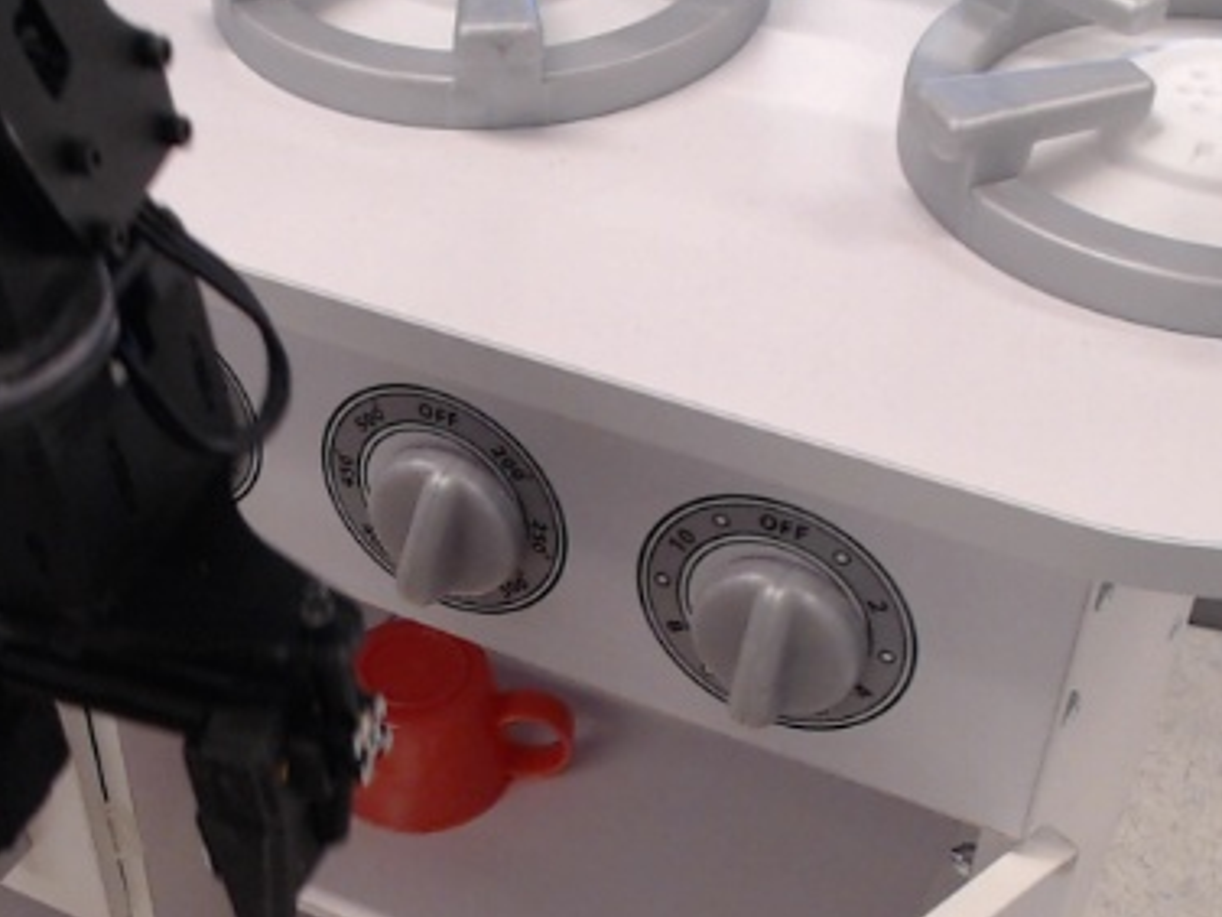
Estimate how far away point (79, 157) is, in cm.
24.8
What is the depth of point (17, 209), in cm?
25.1
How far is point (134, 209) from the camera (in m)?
0.263
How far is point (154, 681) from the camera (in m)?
0.306
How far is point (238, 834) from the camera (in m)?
0.306
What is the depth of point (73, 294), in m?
0.267
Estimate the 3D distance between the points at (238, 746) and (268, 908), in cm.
4.1
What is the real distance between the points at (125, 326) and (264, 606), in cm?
4.4
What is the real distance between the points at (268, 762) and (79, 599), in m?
0.036
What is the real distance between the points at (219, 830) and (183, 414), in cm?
6.4
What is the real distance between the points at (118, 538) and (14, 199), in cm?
5.6
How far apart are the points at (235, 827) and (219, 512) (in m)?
0.049
